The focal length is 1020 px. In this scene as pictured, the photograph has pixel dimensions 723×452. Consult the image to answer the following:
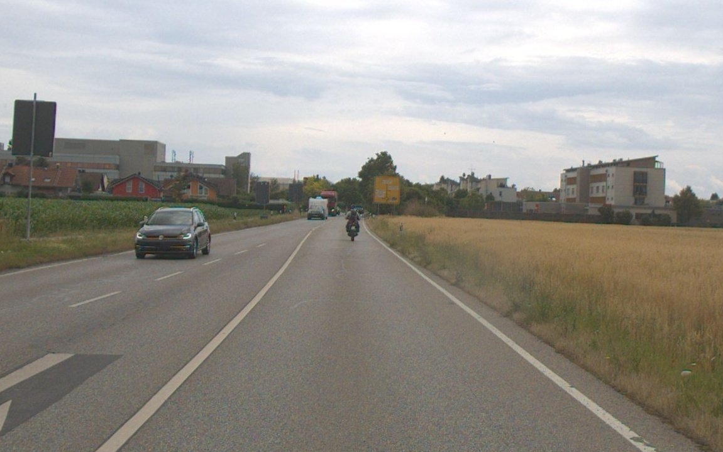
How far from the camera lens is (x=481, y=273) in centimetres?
2532

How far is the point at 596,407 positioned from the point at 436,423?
1642 millimetres

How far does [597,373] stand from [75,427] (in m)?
5.37

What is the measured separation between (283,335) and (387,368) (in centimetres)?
286

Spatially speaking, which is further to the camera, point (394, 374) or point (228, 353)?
point (228, 353)

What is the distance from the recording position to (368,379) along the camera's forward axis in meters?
9.59

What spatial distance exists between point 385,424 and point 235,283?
47.1 feet

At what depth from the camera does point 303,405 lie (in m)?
8.19

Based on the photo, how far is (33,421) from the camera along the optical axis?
290 inches

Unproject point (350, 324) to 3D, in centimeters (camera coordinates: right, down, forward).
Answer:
(-15, 131, 1430)

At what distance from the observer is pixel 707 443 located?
7.01m

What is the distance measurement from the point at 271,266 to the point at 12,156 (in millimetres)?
8677

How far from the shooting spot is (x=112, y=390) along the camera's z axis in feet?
28.2

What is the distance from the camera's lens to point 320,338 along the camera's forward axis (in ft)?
41.2

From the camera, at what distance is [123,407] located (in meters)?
7.98

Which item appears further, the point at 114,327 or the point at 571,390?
the point at 114,327

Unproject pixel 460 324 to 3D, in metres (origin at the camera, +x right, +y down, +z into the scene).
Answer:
(1.43, 1.35, 14.68)

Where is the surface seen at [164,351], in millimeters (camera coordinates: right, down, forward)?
(-2154, 1302, 11161)

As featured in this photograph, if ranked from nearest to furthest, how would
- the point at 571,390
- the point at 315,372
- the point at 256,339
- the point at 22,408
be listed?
the point at 22,408, the point at 571,390, the point at 315,372, the point at 256,339

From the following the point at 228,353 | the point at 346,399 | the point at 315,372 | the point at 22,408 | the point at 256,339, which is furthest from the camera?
the point at 256,339

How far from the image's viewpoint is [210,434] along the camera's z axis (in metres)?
7.04

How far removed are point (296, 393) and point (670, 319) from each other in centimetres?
561
